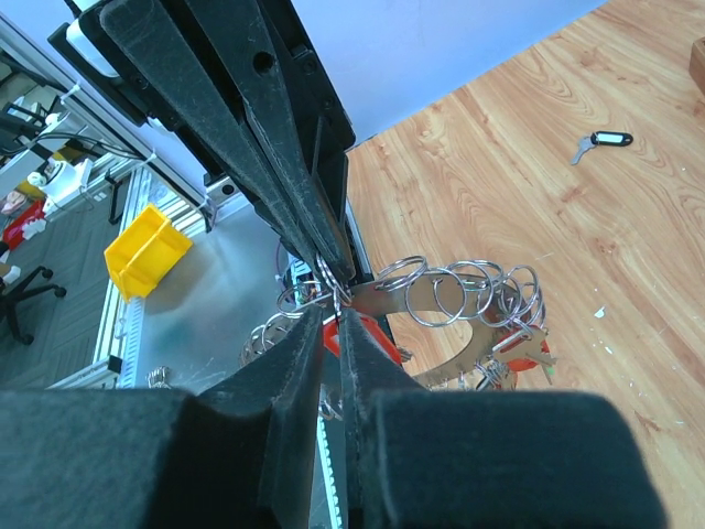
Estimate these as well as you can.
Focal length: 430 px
Operator: Planning a pinch grasp on the yellow bin: how wide is it (millimetres)? Digits only.
Robot: 157
Operator: the yellow bin or the key @ (586, 143) nearer to camera
Robot: key
